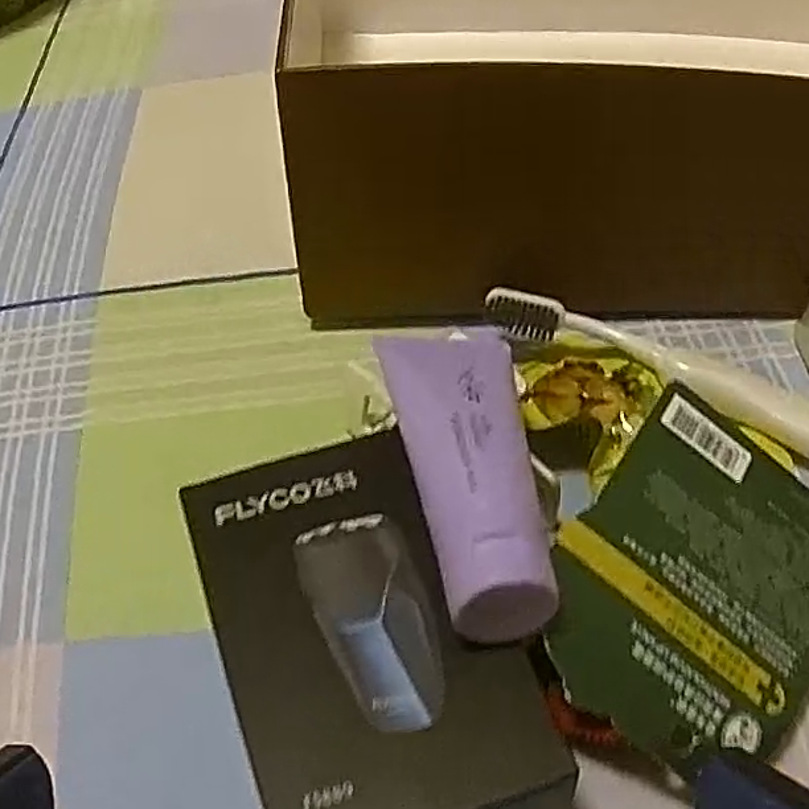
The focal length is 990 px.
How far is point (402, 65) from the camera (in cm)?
30.3
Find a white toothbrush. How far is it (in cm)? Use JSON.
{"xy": [808, 430], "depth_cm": 34.4}
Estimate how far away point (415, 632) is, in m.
0.269
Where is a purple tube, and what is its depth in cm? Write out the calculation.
Pixel: (448, 387)
Endpoints: (421, 497), (530, 466)
Apparent size = sqrt((530 - 421)^2 + (497 - 466)^2) = 113 px
True size ≈ 3.2 cm
Depth = focal length * true size / apparent size = 990 * 3.2 / 113 = 28.0 cm
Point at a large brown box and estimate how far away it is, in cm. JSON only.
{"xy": [588, 83], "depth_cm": 30.6}
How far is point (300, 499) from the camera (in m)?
0.297
